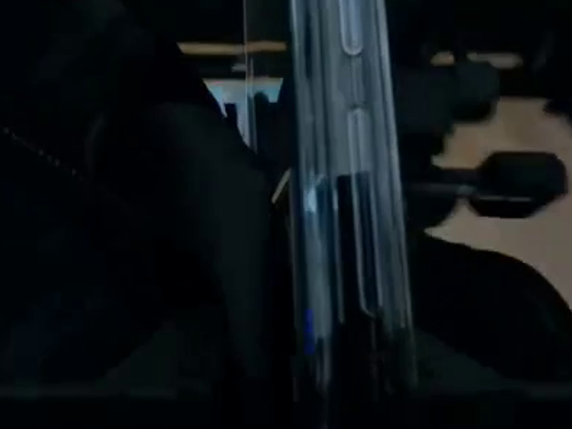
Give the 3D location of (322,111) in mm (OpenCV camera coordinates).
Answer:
(5, -15, 68)

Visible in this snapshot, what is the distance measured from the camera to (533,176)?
291mm

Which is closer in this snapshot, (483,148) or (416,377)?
(416,377)

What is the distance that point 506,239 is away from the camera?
0.450 metres

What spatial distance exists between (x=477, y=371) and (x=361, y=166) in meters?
0.031

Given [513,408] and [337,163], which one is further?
[337,163]

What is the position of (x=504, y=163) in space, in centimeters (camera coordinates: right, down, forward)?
(12.8, -3.0, 29.4)

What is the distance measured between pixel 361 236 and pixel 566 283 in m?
0.403

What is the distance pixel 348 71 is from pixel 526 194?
259 millimetres

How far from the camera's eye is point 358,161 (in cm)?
6.9

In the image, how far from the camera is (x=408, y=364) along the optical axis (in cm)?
6.4

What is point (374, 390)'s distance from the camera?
0.208 feet

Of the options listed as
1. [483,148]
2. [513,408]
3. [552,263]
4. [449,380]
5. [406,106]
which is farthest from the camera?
[483,148]

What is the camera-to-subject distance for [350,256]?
6.7cm

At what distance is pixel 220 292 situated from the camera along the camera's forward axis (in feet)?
0.271

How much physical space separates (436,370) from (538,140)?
2.069 ft

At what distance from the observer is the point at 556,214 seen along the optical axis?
1.584 ft

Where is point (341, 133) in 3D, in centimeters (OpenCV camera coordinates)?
(0.8, -1.2, 6.9)

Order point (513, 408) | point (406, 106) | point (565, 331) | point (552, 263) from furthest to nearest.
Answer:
point (552, 263)
point (565, 331)
point (406, 106)
point (513, 408)

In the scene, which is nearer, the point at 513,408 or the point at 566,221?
the point at 513,408

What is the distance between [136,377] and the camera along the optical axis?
57mm

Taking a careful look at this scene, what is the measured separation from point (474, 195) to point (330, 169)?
260 millimetres
